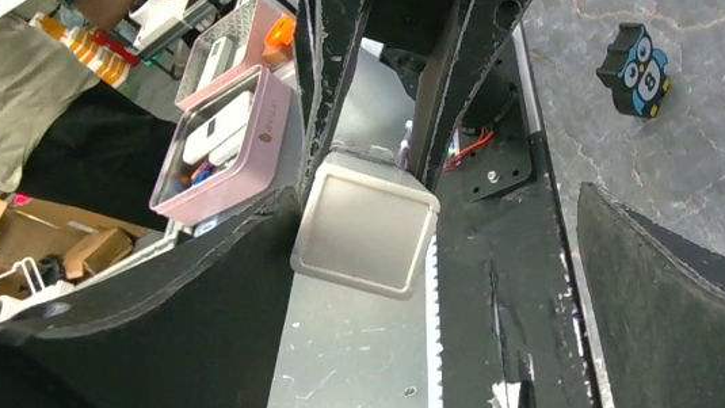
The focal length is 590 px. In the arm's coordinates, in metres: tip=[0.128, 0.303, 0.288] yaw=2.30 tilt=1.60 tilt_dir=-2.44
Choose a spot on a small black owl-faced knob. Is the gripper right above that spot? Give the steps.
Small black owl-faced knob: at (634, 71)
Going straight down, the gripper lands at: (437, 196)
Error right in the image ≈ 0.026 m
Error up in the image ≈ 0.229 m
Image right, in the arm's axes = (cos(yaw), sin(yaw)) = (cos(2.30), sin(2.30)) = (-0.666, 0.746)
Image up, in the arm's axes = (-sin(yaw), cos(yaw)) = (-0.746, -0.666)
Move = error right · image right + error up · image up = 0.026 · (-0.666, 0.746) + 0.229 · (-0.746, -0.666) = (-0.188, -0.133) m
New position = tip + move = (0.128, 0.303) + (-0.188, -0.133) = (-0.060, 0.170) m
Length of the move = √((-0.188)² + (-0.133)²) = 0.230 m
Lined up (within 0.02 m)? 0.230 ≥ 0.02, so no
